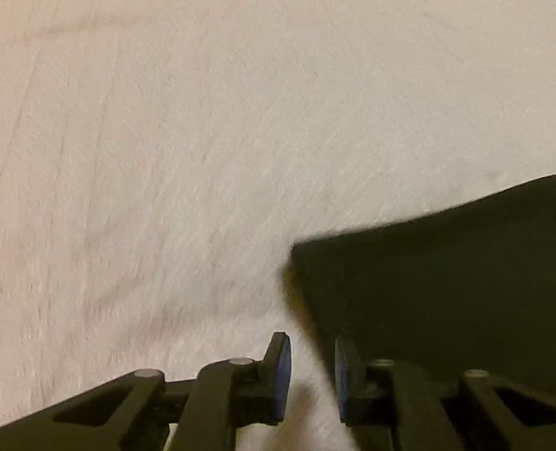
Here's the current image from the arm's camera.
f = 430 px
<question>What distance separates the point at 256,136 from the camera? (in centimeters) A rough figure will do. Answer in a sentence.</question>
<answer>The distance from the camera to the point at 256,136 is 32 cm.</answer>
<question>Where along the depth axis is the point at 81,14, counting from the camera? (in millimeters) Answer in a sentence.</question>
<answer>Seen from the camera, the point at 81,14 lies at a depth of 374 mm.</answer>
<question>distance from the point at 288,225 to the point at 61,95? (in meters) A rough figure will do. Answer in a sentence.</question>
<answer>As the crow flies, the point at 288,225 to the point at 61,95 is 0.22 m.</answer>
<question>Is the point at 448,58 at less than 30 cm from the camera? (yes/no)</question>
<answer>No.</answer>
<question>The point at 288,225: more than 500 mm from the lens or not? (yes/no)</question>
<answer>No.</answer>
